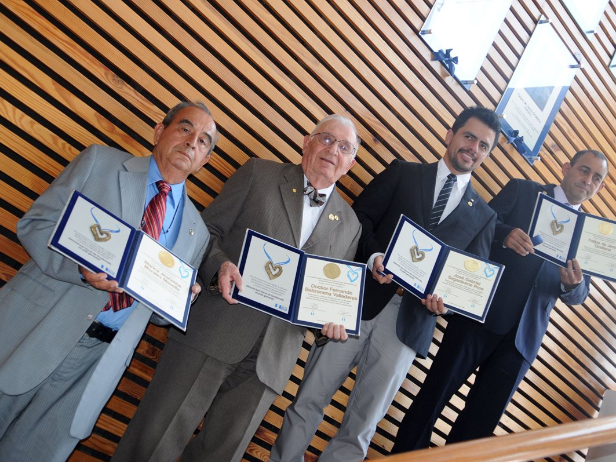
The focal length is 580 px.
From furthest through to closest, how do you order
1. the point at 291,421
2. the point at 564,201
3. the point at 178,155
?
the point at 564,201
the point at 291,421
the point at 178,155

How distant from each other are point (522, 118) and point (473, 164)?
1.55 metres

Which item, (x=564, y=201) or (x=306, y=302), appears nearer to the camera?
(x=306, y=302)

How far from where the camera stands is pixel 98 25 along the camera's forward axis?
285cm

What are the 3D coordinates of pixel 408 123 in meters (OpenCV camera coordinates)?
(0.68, -0.73, 3.94)

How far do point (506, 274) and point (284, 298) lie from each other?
5.44ft

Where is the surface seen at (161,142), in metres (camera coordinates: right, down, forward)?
(-0.62, -0.38, 2.47)

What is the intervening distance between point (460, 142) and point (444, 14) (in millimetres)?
1321

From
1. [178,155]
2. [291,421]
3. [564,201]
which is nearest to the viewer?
[178,155]

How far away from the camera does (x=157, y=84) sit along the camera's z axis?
300 centimetres

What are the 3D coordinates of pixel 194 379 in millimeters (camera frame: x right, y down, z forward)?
(-471, 618, 2420)

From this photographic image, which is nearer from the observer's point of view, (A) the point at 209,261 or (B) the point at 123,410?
(A) the point at 209,261

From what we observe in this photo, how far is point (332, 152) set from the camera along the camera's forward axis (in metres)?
2.81

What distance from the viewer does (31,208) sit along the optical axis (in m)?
2.02

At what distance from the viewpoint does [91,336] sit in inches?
84.2

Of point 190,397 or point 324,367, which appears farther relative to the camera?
point 324,367

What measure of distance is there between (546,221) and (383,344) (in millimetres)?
1214

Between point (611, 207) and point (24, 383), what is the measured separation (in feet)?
16.1

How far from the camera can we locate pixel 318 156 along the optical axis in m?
2.83

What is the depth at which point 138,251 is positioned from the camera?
6.61 feet

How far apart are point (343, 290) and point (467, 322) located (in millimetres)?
1126

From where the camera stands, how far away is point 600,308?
5079 mm

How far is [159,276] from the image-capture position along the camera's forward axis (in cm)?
210
